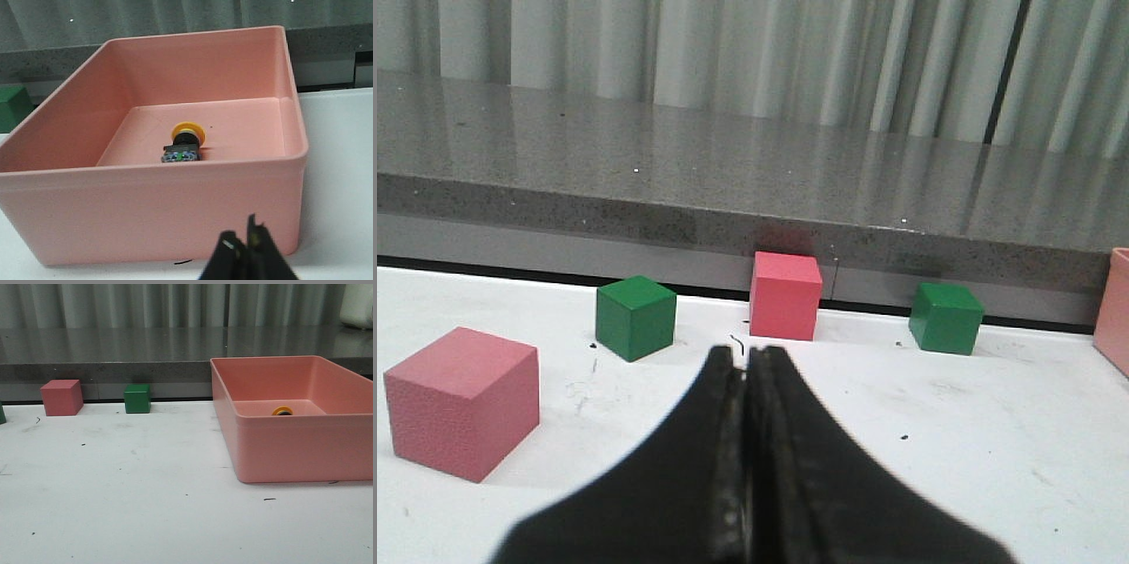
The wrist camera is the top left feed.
the button at pixel (182, 144) or the pink bin at pixel (144, 201) closer to fingers
Reply in plain English.
Answer: The fingertips lie closer to one of the button at pixel (182, 144) and the pink bin at pixel (144, 201): the pink bin.
